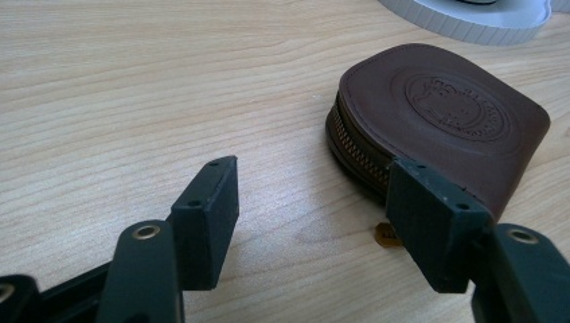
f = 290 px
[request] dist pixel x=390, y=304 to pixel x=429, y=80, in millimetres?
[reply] 106 mm
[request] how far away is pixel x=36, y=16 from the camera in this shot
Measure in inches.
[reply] 6.9 in
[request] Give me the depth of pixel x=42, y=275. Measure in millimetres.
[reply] 98 mm
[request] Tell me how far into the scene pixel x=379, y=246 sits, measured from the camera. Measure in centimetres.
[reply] 12.2 cm
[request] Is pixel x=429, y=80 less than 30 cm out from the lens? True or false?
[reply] True
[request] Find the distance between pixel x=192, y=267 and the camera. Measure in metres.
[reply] 0.071 m
